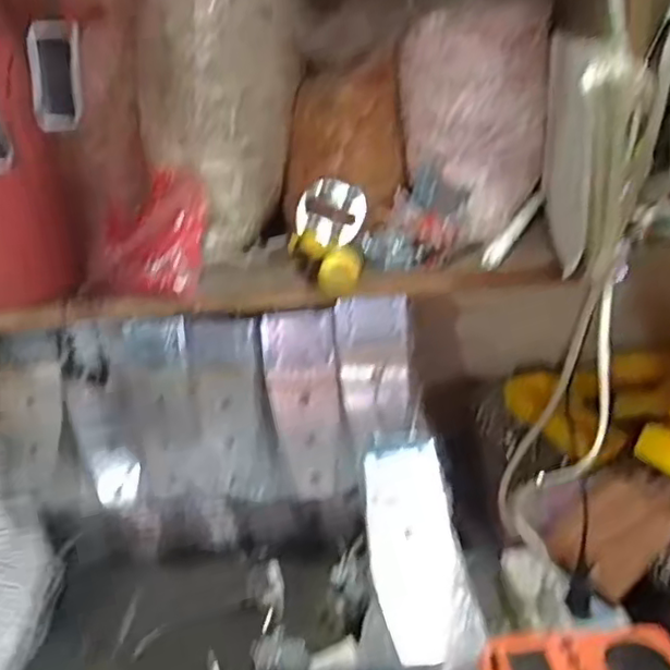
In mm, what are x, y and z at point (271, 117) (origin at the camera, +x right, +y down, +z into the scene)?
(-49, -167, 540)

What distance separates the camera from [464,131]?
52.4 centimetres

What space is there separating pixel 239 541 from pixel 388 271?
1.125 ft

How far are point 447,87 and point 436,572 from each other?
1.160 ft

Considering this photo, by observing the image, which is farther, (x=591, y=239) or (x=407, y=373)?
(x=407, y=373)

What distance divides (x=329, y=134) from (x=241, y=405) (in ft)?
0.755

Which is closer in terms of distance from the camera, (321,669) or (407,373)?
(321,669)

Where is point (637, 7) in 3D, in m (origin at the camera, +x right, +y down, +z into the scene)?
(0.178, -0.192, 0.430)

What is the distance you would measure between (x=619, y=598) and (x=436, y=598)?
0.153m

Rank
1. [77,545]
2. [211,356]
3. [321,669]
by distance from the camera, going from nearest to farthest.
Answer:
[321,669], [211,356], [77,545]

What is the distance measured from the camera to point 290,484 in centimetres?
58.5

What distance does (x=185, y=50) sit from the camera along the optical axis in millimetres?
504

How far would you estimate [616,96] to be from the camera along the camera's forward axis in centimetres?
39.5

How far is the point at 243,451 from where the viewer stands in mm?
584

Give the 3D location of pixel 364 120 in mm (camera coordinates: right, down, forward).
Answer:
(22, -163, 542)

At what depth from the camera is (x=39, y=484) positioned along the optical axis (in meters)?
0.609

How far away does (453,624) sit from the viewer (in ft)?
1.559

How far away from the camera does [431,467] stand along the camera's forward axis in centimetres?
53.4

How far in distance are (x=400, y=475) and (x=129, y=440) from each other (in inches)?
9.70

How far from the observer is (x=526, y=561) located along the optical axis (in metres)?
0.576

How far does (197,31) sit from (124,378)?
0.920 feet

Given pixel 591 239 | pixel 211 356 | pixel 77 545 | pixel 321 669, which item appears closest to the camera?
pixel 591 239

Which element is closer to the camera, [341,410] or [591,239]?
[591,239]
